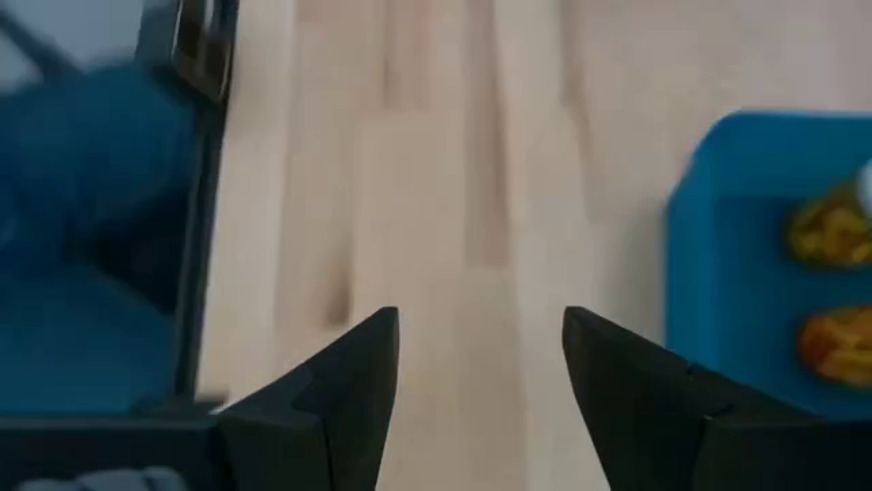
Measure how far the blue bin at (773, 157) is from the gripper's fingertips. 18.2 centimeters
